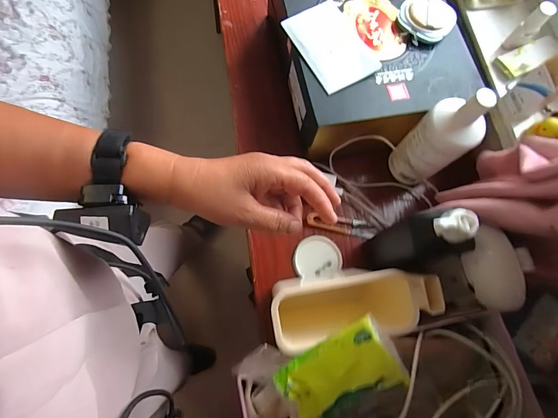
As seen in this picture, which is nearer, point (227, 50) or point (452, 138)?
point (452, 138)

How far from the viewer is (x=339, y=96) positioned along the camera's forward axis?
44.7cm

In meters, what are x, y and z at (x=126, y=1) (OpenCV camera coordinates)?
(-0.745, -1.012, 1.582)

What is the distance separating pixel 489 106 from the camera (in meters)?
0.372

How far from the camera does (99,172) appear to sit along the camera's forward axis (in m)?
0.270

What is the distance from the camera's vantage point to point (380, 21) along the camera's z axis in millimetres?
493

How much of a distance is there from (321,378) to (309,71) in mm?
370

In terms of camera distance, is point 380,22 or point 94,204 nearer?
point 94,204

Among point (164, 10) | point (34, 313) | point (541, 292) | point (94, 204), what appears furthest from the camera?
point (164, 10)

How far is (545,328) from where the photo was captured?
423 mm

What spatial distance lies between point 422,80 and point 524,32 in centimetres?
14.5

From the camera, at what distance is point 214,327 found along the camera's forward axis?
1.199m

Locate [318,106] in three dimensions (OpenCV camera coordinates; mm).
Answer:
(52, -136, 445)

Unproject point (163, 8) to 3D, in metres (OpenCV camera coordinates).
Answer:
(-0.579, -1.005, 1.636)

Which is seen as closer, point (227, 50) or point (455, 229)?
point (455, 229)

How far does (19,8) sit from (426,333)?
4.051ft

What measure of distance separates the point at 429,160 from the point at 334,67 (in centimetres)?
17.9

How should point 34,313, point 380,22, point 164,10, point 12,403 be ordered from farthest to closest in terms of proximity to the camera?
point 164,10 → point 380,22 → point 34,313 → point 12,403

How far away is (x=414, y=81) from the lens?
46.6 centimetres

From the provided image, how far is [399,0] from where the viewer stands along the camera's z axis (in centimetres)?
51.4

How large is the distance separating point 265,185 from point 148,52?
5.887 feet

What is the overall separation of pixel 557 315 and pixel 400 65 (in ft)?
1.204

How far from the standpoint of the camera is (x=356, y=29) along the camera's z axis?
0.479 meters
